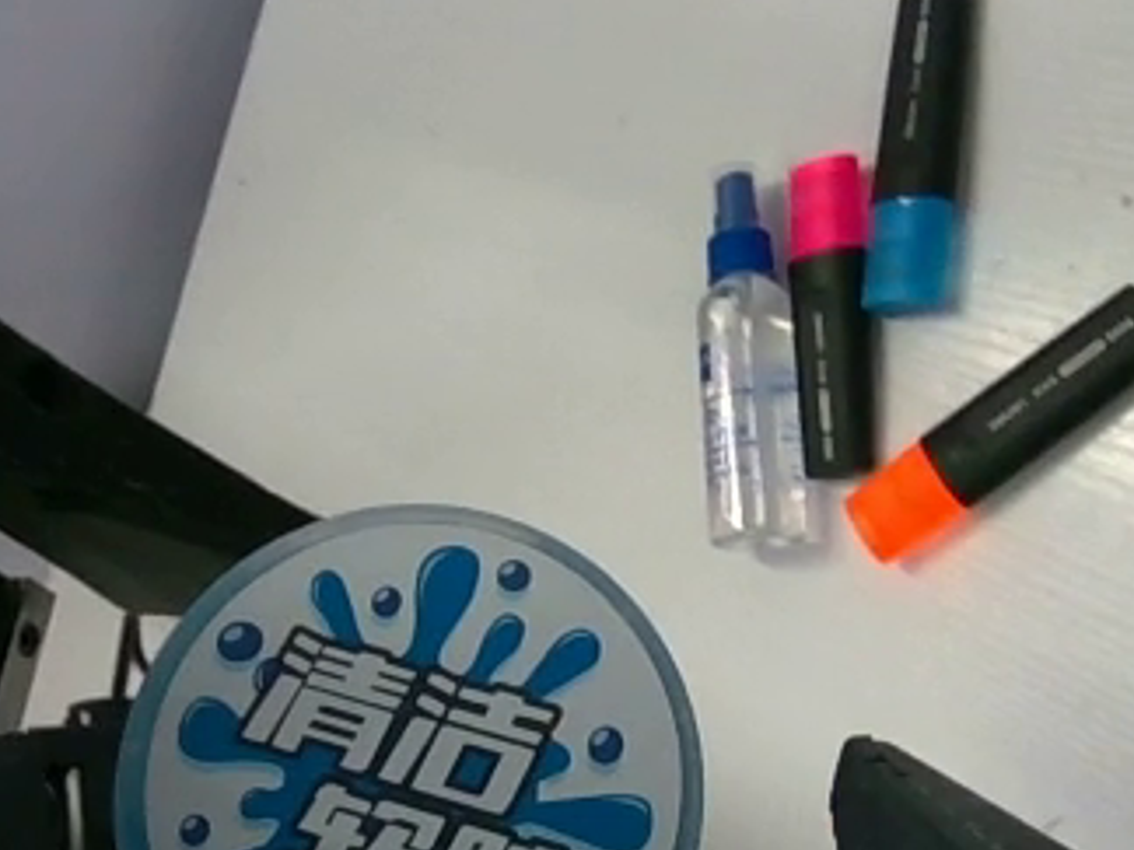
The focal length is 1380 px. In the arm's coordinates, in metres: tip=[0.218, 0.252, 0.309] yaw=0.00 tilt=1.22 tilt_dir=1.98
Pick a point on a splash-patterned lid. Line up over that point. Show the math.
Splash-patterned lid: pixel (411, 799)
Going straight down, the gripper lands at: (438, 771)
Offset right in the image: about 0.000 m
Offset up in the image: about -0.003 m
Image right, in the arm's axes = (cos(yaw), sin(yaw)) = (cos(0.00), sin(0.00)) = (1.000, 0.000)
Image up, in the arm's axes = (-sin(yaw), cos(yaw)) = (0.000, 1.000)
Move = offset right * image right + offset up * image up = 0.000 * (1.000, 0.000) + (-0.003) * (0.000, 1.000) = (0.000, -0.003) m
Goal = tip + move = (0.218, 0.252) + (0.000, -0.003) = (0.218, 0.249) m
Distance to move = sqrt(0.000^2 + (-0.003)^2) = 0.003 m
Lined up before the move (within 0.02 m)? 0.003 < 0.02, so yes
